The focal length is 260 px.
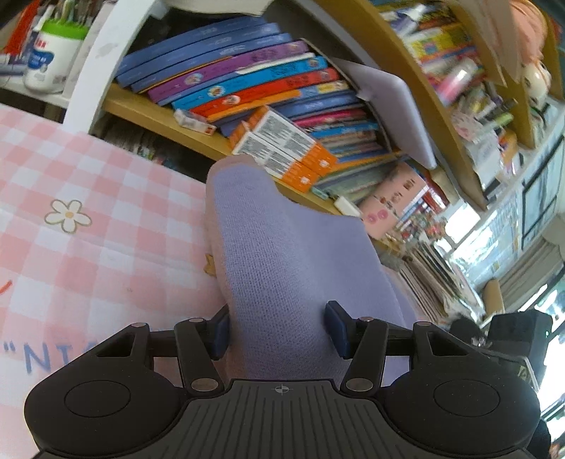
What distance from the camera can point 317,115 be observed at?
398 mm

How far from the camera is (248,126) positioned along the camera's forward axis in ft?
1.123

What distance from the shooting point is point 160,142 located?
323mm

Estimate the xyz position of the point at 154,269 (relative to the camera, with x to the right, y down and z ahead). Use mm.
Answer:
(-95, 19, 178)

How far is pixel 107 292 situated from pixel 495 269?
3.177 m

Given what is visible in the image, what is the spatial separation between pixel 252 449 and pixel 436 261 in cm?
66.8

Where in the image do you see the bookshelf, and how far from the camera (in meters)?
(165, 117), 0.292 meters

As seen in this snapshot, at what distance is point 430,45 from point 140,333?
58.1 cm

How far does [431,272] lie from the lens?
0.573 meters

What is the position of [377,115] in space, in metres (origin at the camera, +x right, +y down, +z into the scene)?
(0.168, -0.229, 0.411)

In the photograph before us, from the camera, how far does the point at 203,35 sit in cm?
26.2

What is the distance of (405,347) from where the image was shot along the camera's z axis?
0.087 m

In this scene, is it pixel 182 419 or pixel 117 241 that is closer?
pixel 182 419

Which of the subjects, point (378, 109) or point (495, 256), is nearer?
point (378, 109)

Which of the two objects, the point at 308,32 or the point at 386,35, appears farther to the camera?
the point at 308,32

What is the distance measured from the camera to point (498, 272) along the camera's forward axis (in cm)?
234.9

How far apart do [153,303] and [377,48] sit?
45.7 centimetres

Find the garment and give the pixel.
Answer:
(282, 254)

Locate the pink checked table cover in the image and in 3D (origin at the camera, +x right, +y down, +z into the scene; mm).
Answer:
[88, 226], at (-145, -13, 157)

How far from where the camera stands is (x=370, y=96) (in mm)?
346
